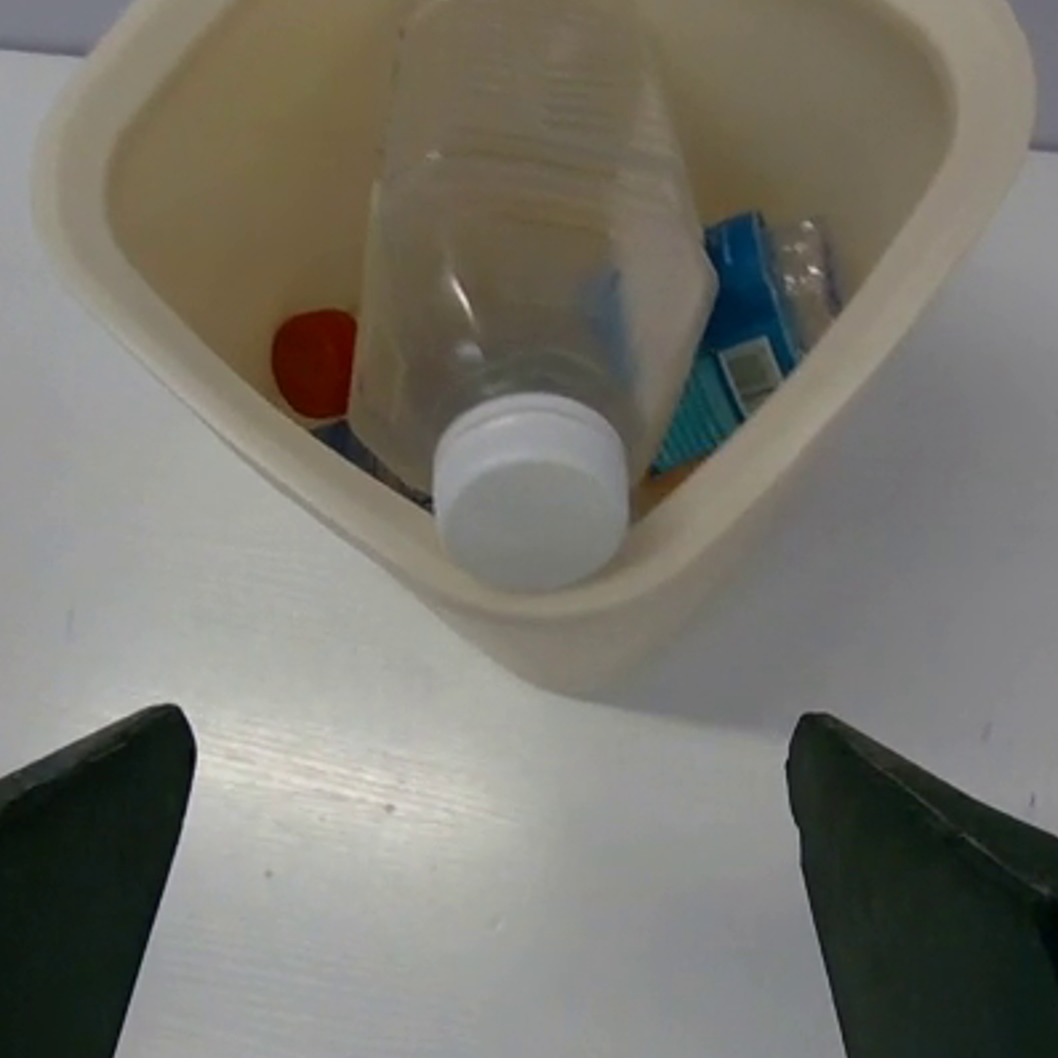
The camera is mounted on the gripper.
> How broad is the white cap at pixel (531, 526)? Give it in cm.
3.9 cm
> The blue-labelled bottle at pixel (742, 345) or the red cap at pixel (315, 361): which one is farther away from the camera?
The red cap, by depth.
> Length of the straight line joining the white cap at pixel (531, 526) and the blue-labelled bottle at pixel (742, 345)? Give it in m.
Best guess: 0.138 m.
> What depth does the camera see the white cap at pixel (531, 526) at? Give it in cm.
It's 21.4 cm away.
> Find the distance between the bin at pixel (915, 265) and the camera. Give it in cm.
Roughly 24.1 cm from the viewpoint.
